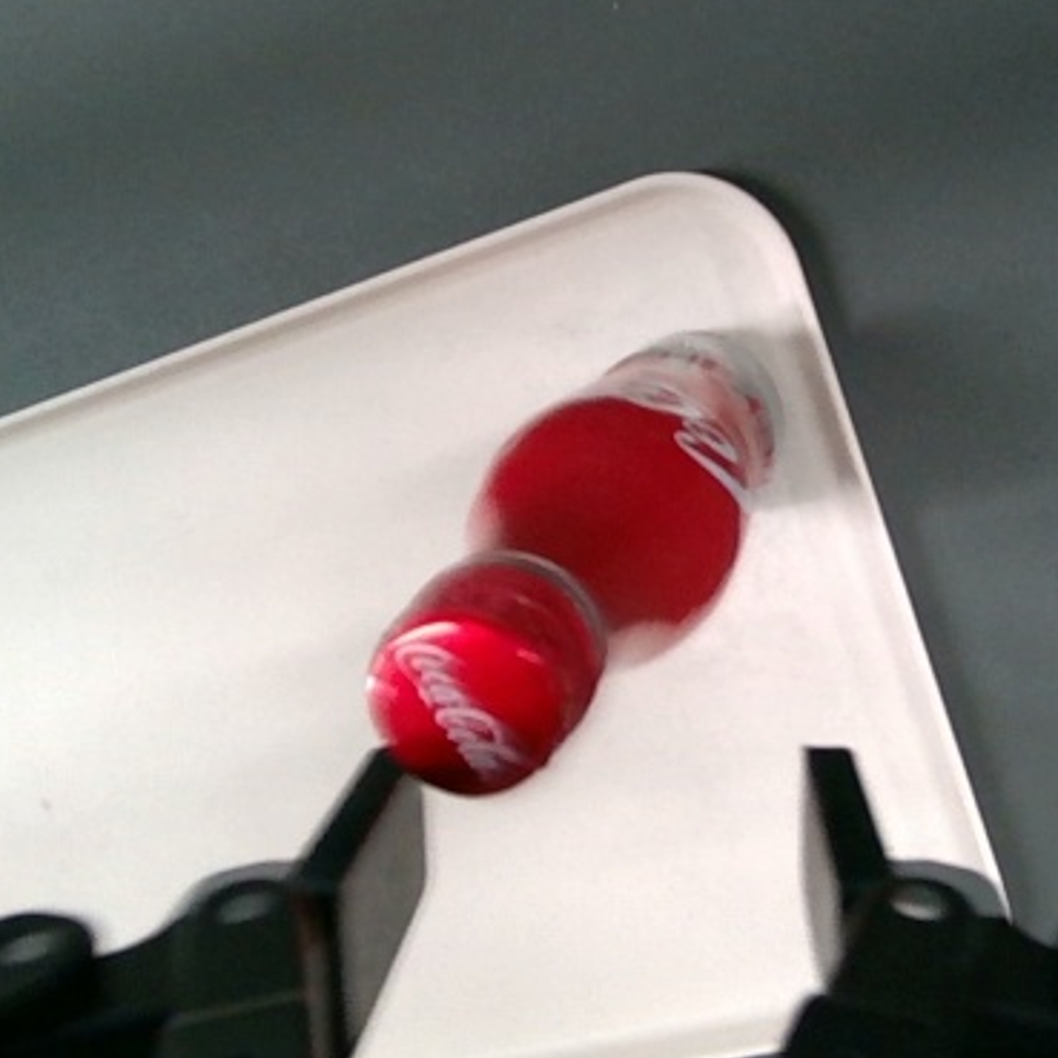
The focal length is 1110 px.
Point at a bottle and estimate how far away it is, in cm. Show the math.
Location: (612, 506)
Edges: (491, 468), (656, 643)
Apparent size = sqrt((656 - 491)**2 + (643 - 468)**2) = 241 px
Real size ~ 4.4 cm
Distance = focal length * real size / apparent size = 1110 * 4.4 / 241 = 20.3 cm
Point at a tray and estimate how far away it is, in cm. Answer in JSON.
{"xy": [64, 643], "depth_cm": 35.7}
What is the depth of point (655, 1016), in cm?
35.4
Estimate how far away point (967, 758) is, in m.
0.320
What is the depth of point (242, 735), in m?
0.355
